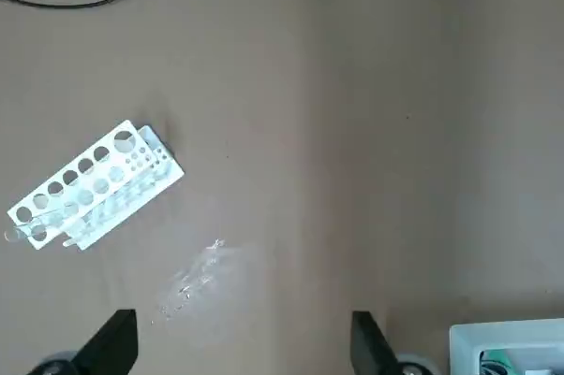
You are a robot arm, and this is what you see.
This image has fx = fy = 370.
wrist-cam gripper alignment to the rack @ (x=95, y=198) (cm; count left and up as positive) = [+23.5, +0.6]
gripper advance to level with the rack @ (x=95, y=198) (cm) = 34.8
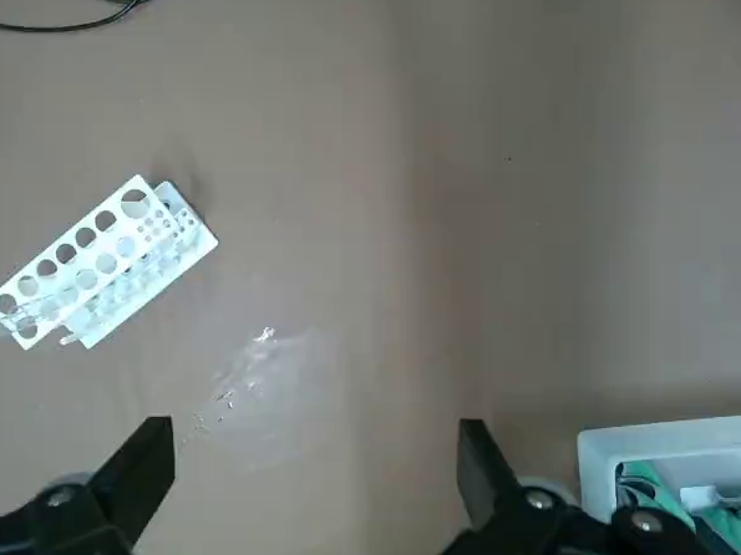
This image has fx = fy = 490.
wrist-cam gripper alignment to the white test tube rack @ (x=96, y=266) (cm; use signs: + is left and up) = [+25.9, +0.9]
gripper advance to level with the white test tube rack @ (x=96, y=266) (cm) = 35.0
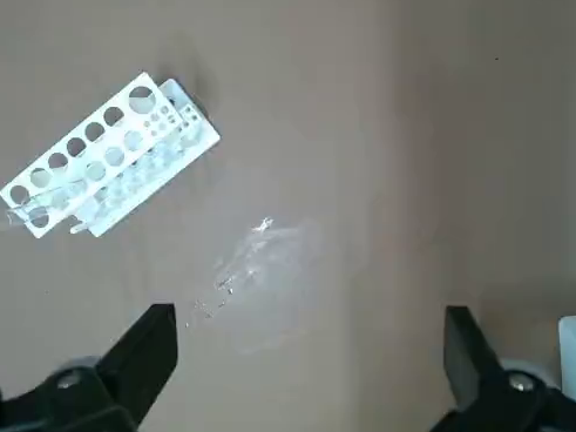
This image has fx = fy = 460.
wrist-cam gripper alignment to the test tube rack @ (x=104, y=159) (cm; use signs: + is left and up) = [+25.6, +1.3]
gripper advance to level with the test tube rack @ (x=104, y=159) (cm) = 34.7
